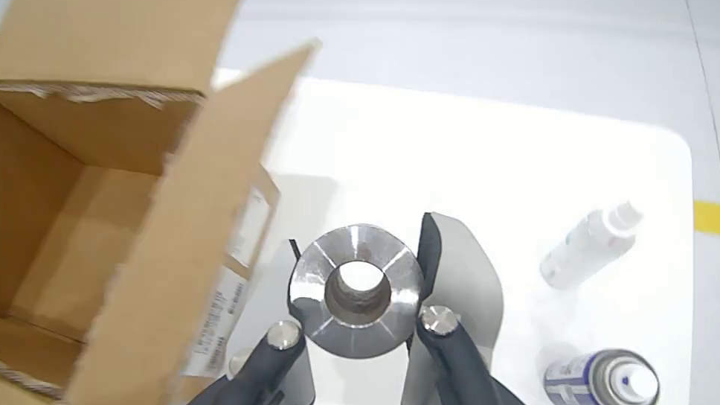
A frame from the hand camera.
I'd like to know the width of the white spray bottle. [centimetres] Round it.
around 4 centimetres
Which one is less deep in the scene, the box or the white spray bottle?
the white spray bottle
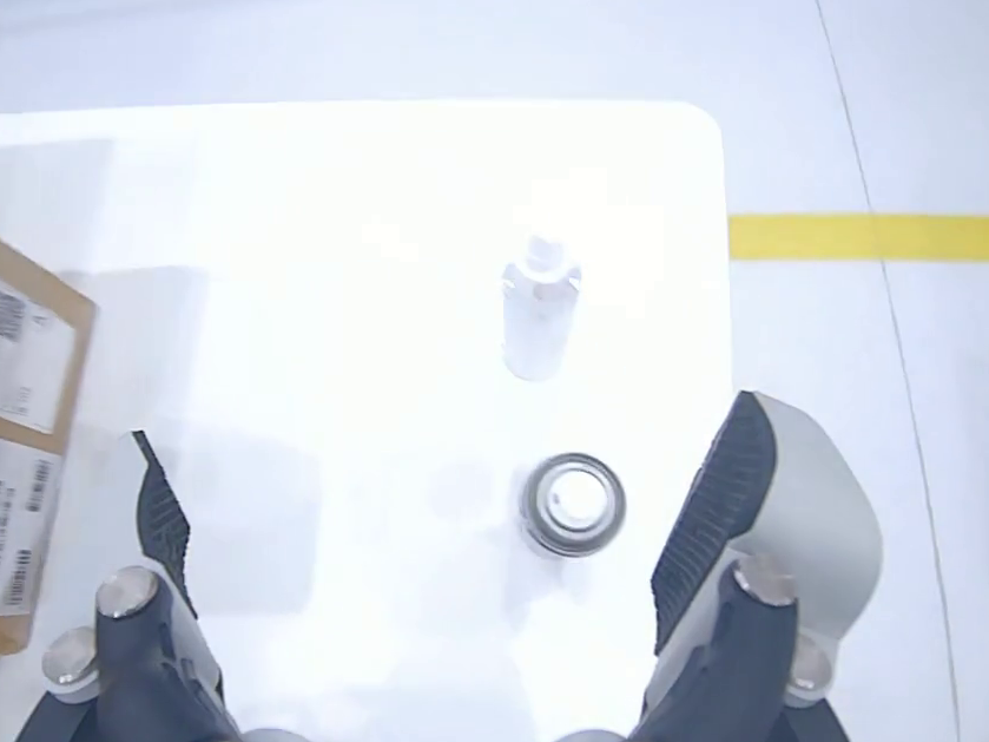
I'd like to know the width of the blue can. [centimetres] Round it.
around 4 centimetres
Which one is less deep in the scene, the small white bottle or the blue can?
the blue can
